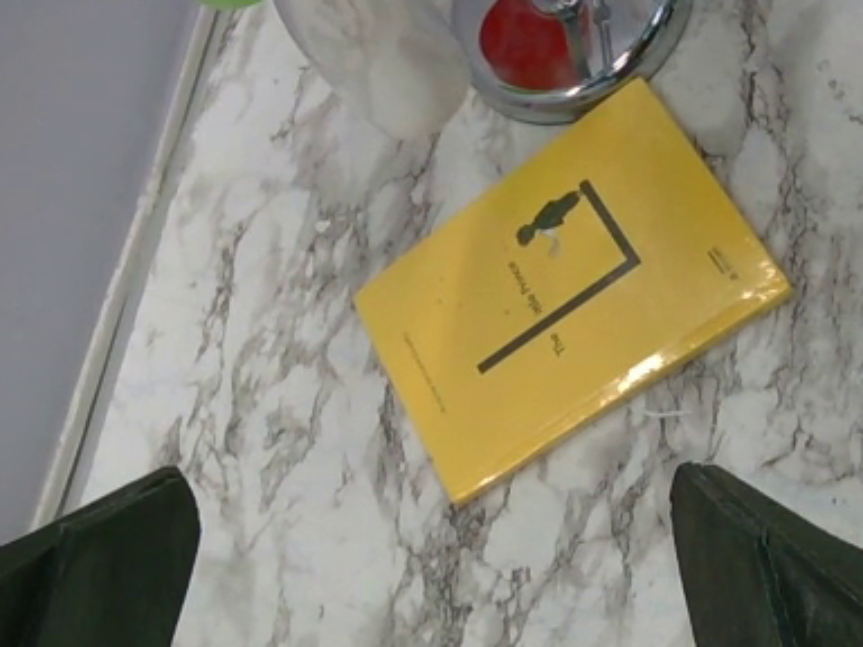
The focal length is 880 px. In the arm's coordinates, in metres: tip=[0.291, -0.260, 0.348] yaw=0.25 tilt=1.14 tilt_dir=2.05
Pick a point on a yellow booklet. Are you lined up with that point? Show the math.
Yellow booklet: pixel (610, 261)
Going straight down, the gripper lands at: (752, 535)
Error right in the picture ≈ -0.061 m
Error up in the picture ≈ 0.147 m
Picture right, in the arm's axes = (cos(yaw), sin(yaw)) = (cos(0.25), sin(0.25)) = (0.969, 0.247)
Picture up, in the arm's axes = (-sin(yaw), cos(yaw)) = (-0.247, 0.969)
Move = error right * picture right + error up * picture up = -0.061 * (0.969, 0.247) + 0.147 * (-0.247, 0.969) = (-0.095, 0.127) m
New position = tip + move = (0.291, -0.260) + (-0.095, 0.127) = (0.196, -0.133) m
Distance to move = sqrt((-0.095)^2 + 0.127^2) = 0.159 m
Lined up (within 0.02 m)? 0.159 >= 0.02, so no
